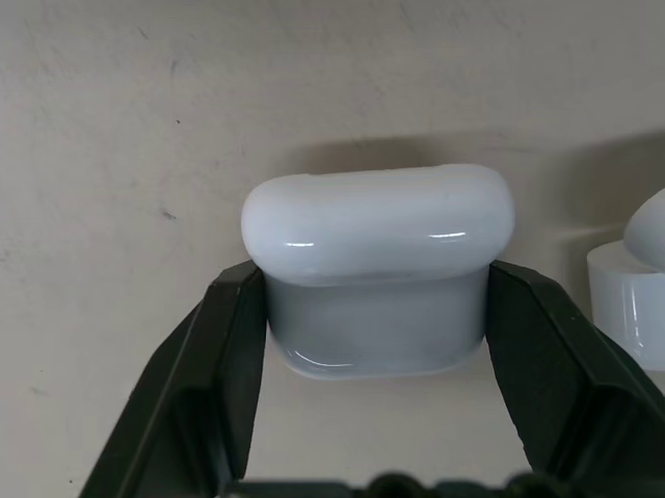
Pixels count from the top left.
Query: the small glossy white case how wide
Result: 4.5 cm.
